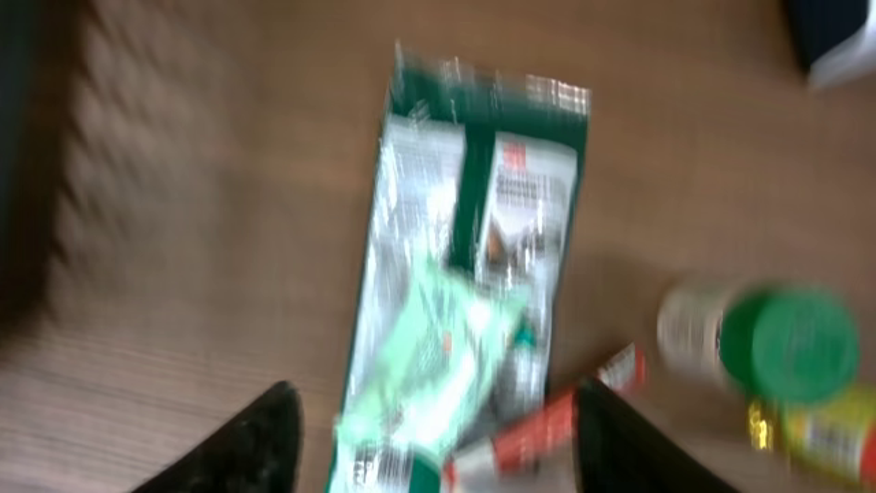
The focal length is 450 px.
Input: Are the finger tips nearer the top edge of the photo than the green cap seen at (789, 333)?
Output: No.
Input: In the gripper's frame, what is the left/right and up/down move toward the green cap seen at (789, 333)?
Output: 18.5 cm right, then 7.1 cm down.
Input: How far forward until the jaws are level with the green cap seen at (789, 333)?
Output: Approximately 11.8 cm.
